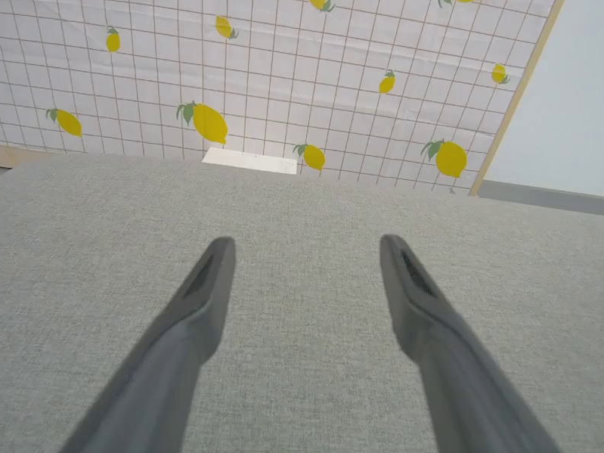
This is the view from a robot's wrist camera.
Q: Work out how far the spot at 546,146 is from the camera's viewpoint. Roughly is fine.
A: 108 cm
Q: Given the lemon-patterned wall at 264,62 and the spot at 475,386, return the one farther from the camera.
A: The lemon-patterned wall at 264,62
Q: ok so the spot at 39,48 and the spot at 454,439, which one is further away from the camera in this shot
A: The spot at 39,48
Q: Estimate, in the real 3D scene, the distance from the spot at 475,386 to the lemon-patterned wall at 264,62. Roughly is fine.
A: 82 cm
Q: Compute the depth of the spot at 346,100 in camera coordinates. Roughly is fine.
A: 84 cm
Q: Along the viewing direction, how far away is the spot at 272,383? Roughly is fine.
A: 20 cm
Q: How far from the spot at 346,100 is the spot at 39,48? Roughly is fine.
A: 68 cm
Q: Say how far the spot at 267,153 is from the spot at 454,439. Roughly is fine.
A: 88 cm
